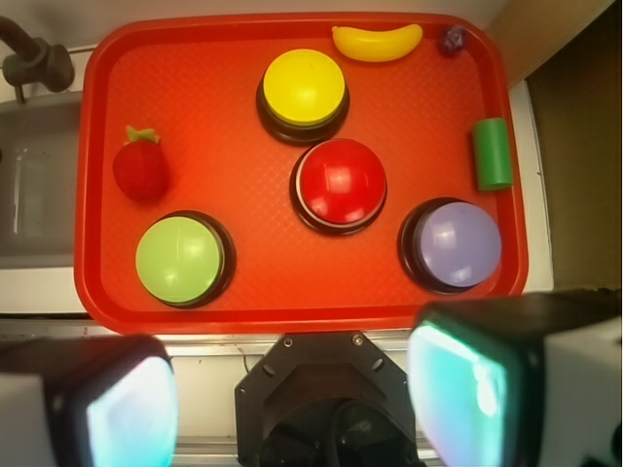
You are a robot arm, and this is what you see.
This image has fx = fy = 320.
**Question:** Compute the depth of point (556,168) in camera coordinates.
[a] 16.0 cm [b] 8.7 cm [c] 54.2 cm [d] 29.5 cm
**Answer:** d

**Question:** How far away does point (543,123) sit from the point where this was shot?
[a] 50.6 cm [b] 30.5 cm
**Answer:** b

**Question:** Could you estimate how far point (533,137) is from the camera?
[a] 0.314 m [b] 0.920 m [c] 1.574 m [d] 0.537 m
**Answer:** a

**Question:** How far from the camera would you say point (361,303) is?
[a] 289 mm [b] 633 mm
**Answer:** a

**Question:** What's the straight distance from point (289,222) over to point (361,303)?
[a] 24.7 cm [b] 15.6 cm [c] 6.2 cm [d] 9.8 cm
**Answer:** d

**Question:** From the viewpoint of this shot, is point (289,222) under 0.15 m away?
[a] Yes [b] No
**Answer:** b

